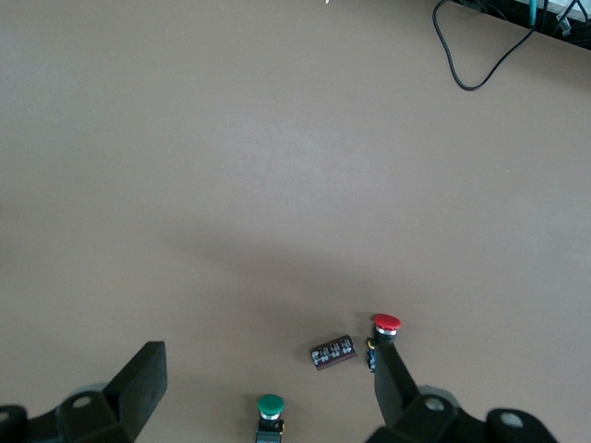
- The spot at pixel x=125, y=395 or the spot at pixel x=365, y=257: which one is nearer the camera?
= spot at pixel x=125, y=395
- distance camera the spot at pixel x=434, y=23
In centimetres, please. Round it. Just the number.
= 50
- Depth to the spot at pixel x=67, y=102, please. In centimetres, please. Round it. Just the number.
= 50
